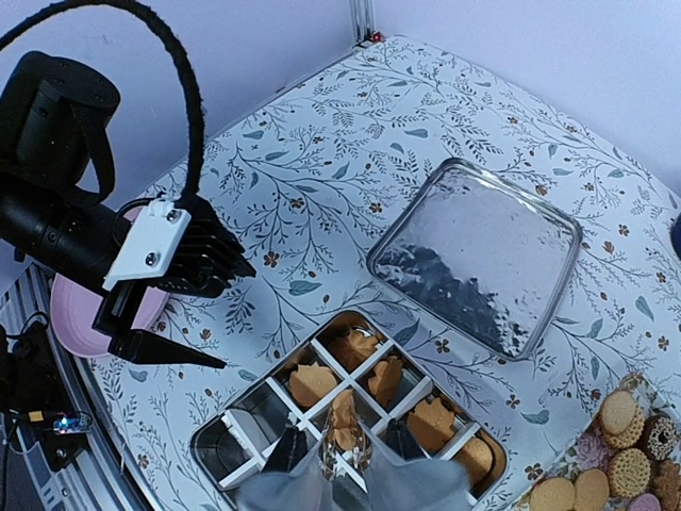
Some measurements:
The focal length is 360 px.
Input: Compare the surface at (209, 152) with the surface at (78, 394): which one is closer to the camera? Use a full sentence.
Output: Looking at the surface at (209, 152) and the surface at (78, 394), the camera sits closer to the surface at (78, 394).
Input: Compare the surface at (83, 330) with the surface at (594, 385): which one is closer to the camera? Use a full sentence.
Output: Looking at the surface at (83, 330) and the surface at (594, 385), the camera sits closer to the surface at (594, 385).
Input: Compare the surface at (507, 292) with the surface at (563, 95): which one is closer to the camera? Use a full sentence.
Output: Looking at the surface at (507, 292) and the surface at (563, 95), the camera sits closer to the surface at (507, 292).
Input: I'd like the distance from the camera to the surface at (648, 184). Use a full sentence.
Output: Looking through the camera, the surface at (648, 184) is about 36.9 cm away.
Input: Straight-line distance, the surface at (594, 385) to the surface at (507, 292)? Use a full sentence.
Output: The 3D distance between the surface at (594, 385) and the surface at (507, 292) comes to 12.9 cm.
